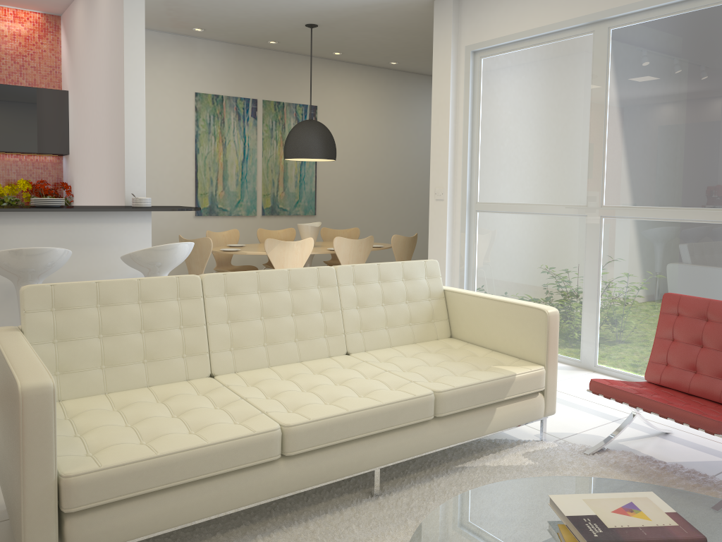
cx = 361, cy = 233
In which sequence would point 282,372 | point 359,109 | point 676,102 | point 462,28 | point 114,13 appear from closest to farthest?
point 282,372 < point 676,102 < point 114,13 < point 462,28 < point 359,109

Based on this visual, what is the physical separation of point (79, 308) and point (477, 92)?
13.5 ft

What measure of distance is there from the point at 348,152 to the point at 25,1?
4327 millimetres

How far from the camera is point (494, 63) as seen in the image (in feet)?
18.2

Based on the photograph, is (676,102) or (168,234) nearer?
(676,102)

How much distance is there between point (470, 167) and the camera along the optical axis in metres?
5.80

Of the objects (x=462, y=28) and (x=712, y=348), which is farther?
(x=462, y=28)

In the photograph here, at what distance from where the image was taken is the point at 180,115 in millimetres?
7513

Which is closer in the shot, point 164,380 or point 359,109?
point 164,380

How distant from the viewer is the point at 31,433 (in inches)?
74.7

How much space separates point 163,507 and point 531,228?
390 cm

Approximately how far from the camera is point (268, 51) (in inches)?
320

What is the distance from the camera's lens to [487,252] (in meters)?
5.68

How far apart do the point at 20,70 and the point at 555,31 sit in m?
5.32

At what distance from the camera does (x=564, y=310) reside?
502 centimetres

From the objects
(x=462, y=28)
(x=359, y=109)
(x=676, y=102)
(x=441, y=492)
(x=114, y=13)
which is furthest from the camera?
(x=359, y=109)

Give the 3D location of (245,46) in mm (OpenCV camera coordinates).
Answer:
(-1474, -2386, 7933)

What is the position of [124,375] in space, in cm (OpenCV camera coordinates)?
(-105, 63, 276)

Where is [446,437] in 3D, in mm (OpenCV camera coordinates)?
(398, 944, 2903)

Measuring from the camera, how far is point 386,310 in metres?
3.65

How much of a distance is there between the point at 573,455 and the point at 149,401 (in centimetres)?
212

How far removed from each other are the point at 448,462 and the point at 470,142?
133 inches

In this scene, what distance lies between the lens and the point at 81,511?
2012 mm
